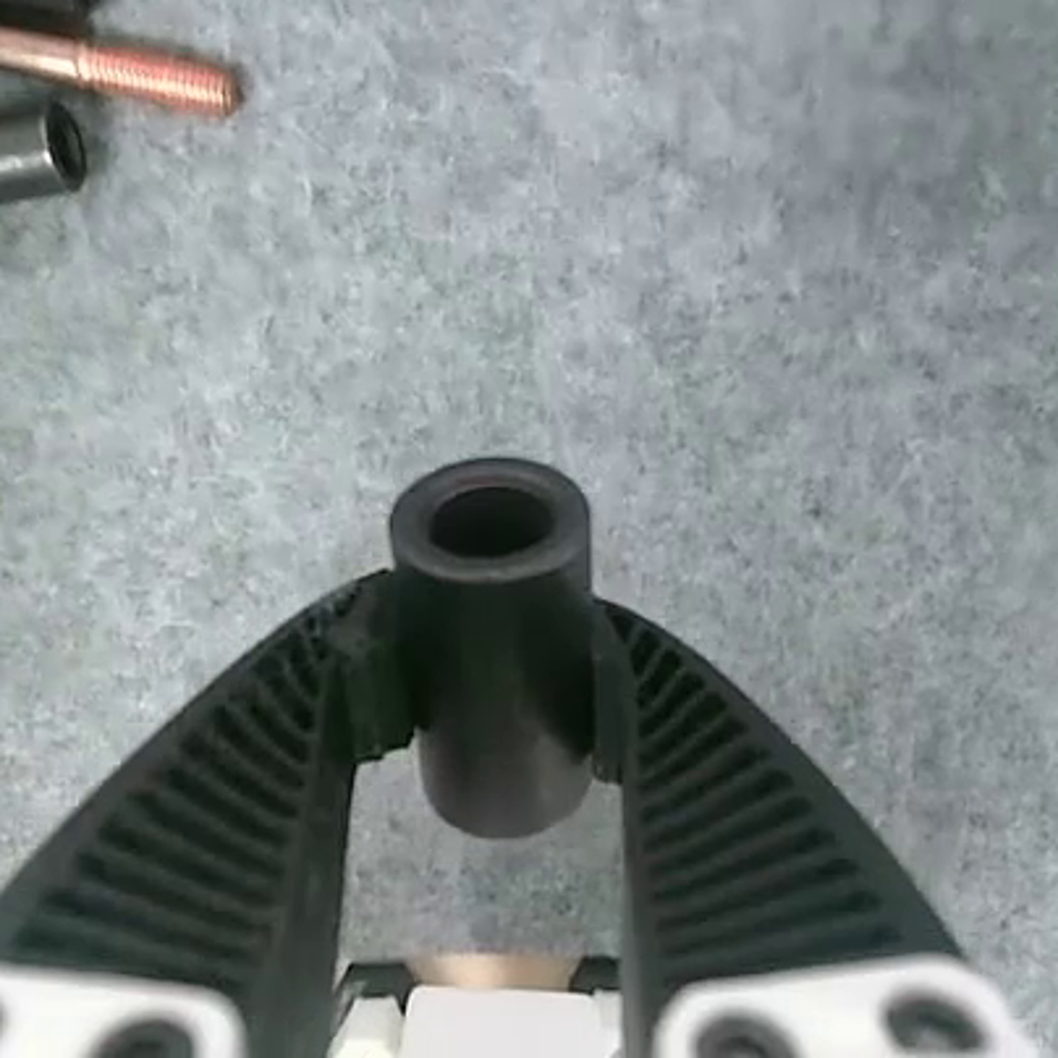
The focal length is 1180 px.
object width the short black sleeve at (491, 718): 18 mm
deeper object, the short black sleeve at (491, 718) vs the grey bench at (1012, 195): the grey bench
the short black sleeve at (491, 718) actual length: 43 mm
